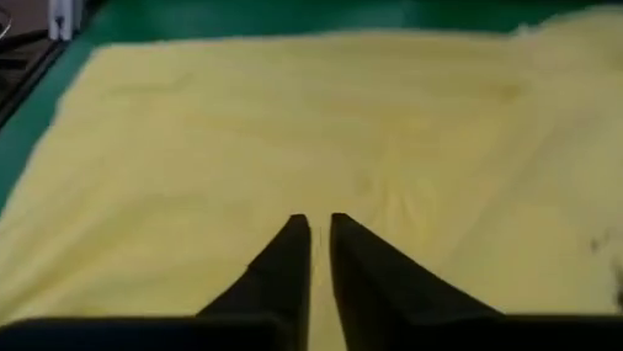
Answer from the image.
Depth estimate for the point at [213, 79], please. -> Approx. 28.7 centimeters.
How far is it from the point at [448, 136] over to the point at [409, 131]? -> Approx. 2.5 centimeters.
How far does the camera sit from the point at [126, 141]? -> Approx. 25.2 centimeters.
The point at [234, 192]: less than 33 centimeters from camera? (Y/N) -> Y.
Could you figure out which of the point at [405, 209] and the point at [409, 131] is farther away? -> The point at [409, 131].
